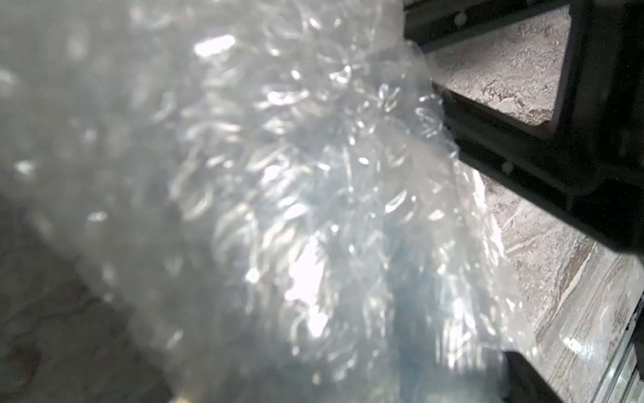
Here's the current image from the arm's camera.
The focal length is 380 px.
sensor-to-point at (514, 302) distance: 175 millimetres
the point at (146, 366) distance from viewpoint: 103 millimetres
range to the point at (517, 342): 181 millimetres
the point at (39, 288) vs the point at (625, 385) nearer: the point at (39, 288)
